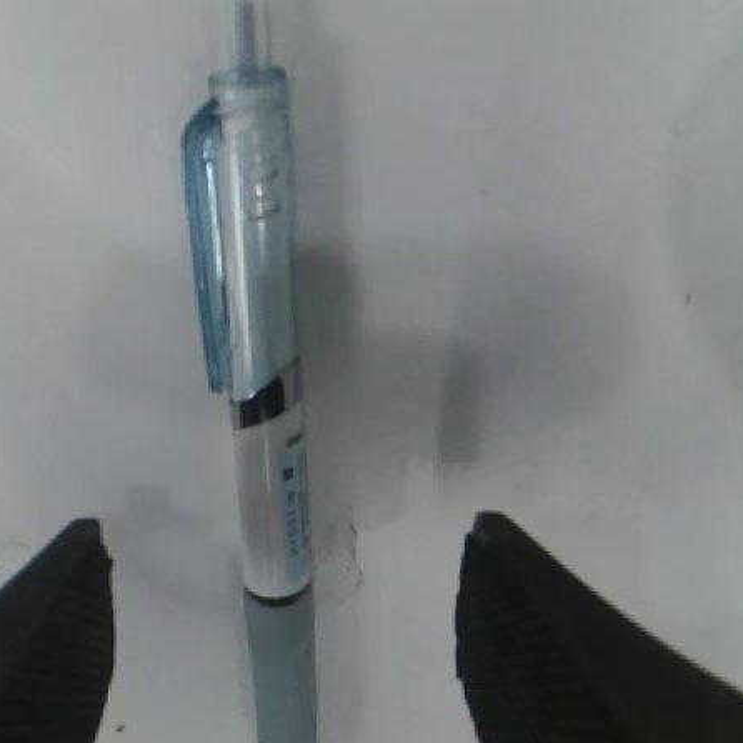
TCP vertical move in camera frame for the blue pen located at (260, 402): up
lateral correction for the blue pen located at (260, 402) (millimetres; count right as positive): -3
the blue pen located at (260, 402) depth value (millimetres): 126
